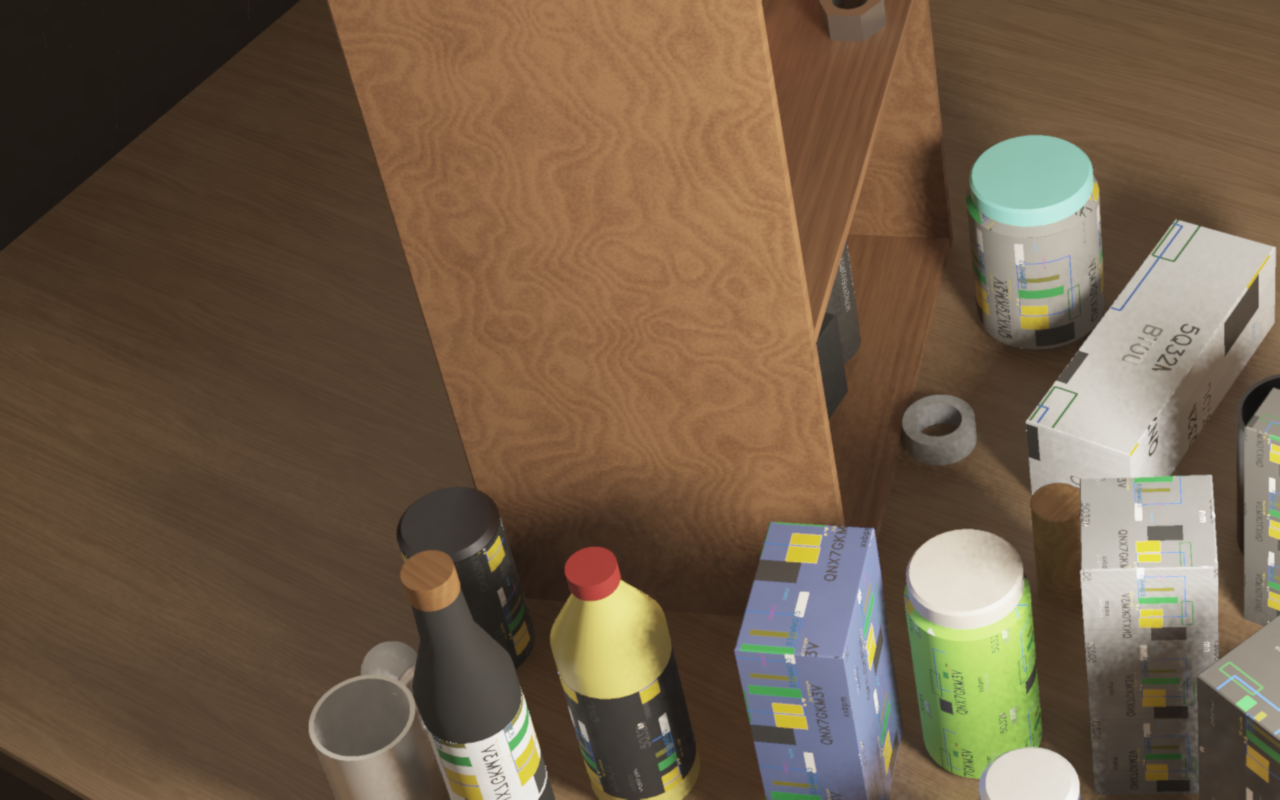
Please tell me the depth of the mug at pixel column 368, row 729 as seen from the camera. Tell me briefly. -> Depth: 1.55 m.
How far does the camera sit from the jar at pixel column 972, row 649? Tell me briefly. -> Looks like 1.40 m.
Depth to the spot at column 319, row 506, please. Tell me briefly. -> Somewhere near 1.75 m.
